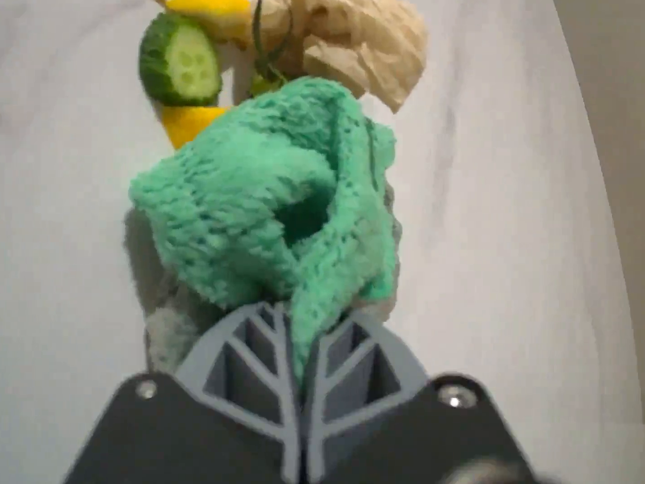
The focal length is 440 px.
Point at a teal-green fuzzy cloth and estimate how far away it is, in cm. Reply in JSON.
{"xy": [265, 207], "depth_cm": 9.9}
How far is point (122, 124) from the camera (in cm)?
11.1
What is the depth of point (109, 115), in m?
0.109
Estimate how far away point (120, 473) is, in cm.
5.2
